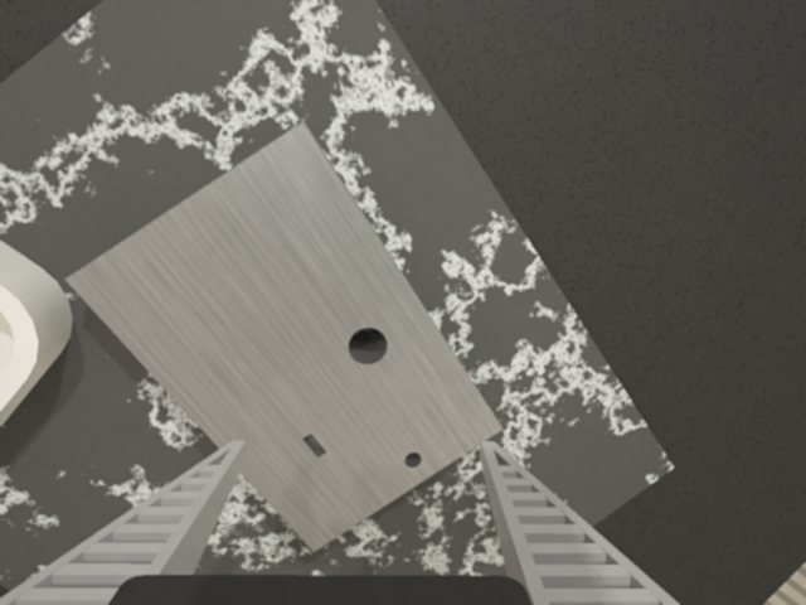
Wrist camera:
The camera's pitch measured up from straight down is 19°.
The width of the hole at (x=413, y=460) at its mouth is 0.8 centimeters.
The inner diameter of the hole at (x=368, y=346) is 1.7 centimeters.
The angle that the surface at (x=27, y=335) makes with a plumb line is 90°.
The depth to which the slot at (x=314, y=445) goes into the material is 0.8 centimeters.
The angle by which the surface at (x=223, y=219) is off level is 0°.
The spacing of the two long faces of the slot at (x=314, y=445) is 0.5 centimeters.
